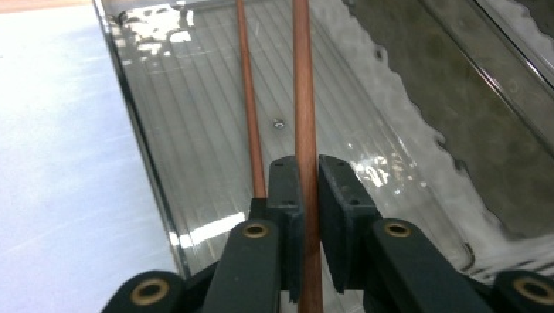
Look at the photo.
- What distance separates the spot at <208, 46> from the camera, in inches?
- About 8.9 inches
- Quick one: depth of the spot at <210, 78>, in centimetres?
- About 21.4 centimetres
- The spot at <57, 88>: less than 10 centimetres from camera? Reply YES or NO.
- NO
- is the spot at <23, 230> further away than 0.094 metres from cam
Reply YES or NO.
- YES
